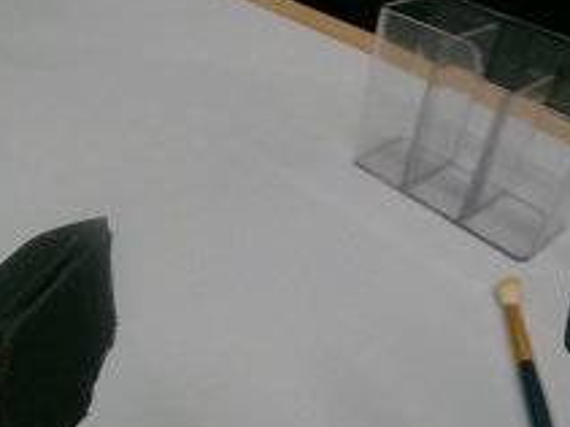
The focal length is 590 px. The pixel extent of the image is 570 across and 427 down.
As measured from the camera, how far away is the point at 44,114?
15.40 inches

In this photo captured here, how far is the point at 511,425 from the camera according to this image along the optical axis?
233 millimetres

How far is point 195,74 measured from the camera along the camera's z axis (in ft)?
1.530

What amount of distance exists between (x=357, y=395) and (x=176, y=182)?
0.170 m

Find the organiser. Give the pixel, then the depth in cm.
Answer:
(498, 122), 29.5 cm

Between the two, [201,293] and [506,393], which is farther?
[201,293]

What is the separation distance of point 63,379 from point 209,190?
0.269 m

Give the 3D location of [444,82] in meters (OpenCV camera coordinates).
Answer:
(0.084, -0.069, 0.312)

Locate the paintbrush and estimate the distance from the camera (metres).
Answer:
(533, 406), 0.238 metres

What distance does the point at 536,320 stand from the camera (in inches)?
11.19

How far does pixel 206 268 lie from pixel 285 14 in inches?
17.63

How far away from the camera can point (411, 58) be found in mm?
321

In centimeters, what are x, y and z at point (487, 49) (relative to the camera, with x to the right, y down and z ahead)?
(11.6, -9.4, 33.9)

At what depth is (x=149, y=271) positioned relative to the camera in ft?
0.929

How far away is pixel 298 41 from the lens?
1.797ft

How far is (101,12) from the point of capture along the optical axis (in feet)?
1.819

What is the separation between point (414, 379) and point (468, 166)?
128mm

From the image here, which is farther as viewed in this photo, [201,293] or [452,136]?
[452,136]

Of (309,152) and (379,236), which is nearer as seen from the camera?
(379,236)
